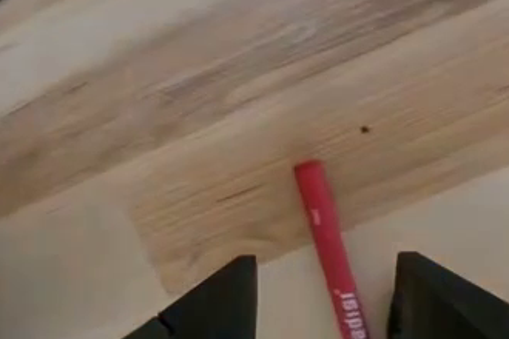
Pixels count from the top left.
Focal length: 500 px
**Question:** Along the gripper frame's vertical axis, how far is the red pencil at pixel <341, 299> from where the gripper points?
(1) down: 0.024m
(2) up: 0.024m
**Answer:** 1

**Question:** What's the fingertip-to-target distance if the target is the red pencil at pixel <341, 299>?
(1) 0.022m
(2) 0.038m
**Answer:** 2

